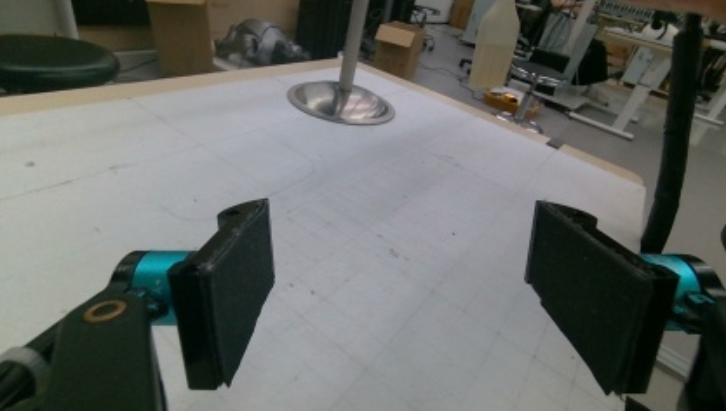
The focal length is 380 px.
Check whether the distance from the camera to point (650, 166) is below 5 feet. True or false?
False
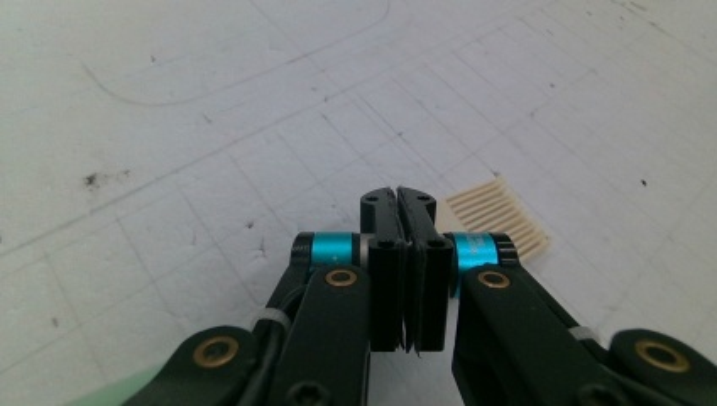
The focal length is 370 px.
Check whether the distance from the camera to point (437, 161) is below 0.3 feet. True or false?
False
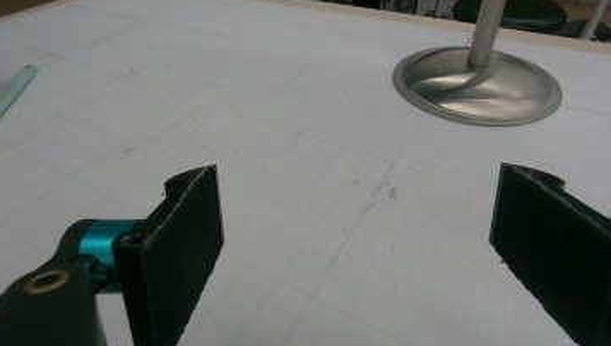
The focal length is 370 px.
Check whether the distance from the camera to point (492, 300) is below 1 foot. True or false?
True
